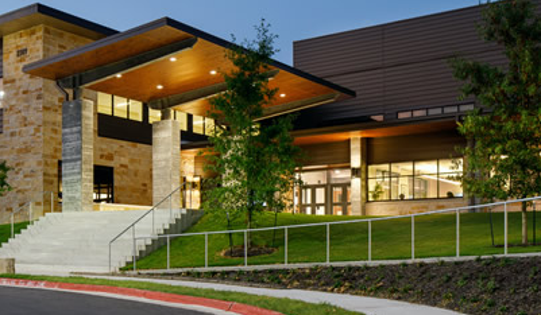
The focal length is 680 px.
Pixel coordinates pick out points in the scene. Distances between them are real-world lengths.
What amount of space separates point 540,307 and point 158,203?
62.2 feet

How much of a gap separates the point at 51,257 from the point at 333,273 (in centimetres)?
1250

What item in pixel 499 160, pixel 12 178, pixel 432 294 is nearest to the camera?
pixel 432 294

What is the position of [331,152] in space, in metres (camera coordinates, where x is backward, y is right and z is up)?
(-43.05, 3.76, 0.30)

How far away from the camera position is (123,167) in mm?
40220

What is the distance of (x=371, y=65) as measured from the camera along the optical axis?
45.2m

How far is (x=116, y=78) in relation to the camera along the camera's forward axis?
30.1 m

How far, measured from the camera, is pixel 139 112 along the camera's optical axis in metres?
42.2

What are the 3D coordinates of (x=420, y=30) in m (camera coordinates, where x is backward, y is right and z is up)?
(-43.93, 9.45, 8.09)

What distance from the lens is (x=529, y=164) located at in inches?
744

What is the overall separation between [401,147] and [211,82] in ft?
45.6

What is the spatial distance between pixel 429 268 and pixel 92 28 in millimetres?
27352

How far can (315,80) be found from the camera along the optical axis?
3267cm

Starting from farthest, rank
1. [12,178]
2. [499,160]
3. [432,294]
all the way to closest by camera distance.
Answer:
[12,178], [499,160], [432,294]

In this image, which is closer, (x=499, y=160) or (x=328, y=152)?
(x=499, y=160)

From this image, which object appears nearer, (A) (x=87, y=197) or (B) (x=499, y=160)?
(B) (x=499, y=160)

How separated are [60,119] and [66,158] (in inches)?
289

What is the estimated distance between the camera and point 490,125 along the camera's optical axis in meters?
20.0

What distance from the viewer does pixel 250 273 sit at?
64.4ft

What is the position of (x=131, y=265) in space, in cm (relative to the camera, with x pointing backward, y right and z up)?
(-2286, -471, -368)

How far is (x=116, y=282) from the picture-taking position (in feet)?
60.8

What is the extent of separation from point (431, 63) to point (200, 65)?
63.3 ft

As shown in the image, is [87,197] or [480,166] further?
[87,197]
